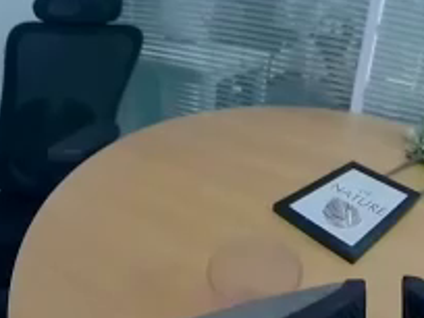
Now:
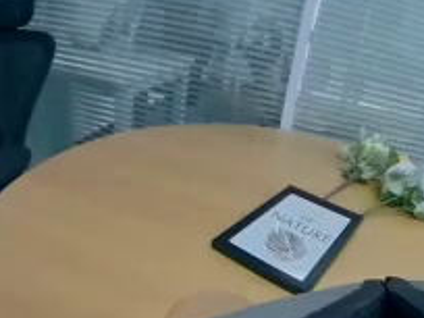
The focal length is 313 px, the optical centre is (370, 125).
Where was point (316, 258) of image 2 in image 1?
[369, 228]
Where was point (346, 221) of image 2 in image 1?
[402, 196]
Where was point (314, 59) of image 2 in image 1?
[384, 45]
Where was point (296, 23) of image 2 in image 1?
[365, 11]
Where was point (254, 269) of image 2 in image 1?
[309, 232]
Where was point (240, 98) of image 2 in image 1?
[314, 84]
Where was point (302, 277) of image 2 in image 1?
[352, 243]
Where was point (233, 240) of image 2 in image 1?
[293, 205]
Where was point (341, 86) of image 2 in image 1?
[414, 72]
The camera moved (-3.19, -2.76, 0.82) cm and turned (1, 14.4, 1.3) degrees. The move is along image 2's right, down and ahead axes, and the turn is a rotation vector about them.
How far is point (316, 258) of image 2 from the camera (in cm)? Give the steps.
Same point in image 1: (369, 228)
Lens distortion: too large to triangulate
Depth ~ 41.8 cm
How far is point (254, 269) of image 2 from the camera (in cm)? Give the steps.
Same point in image 1: (309, 232)
Lens distortion: too large to triangulate
Depth ~ 37.3 cm
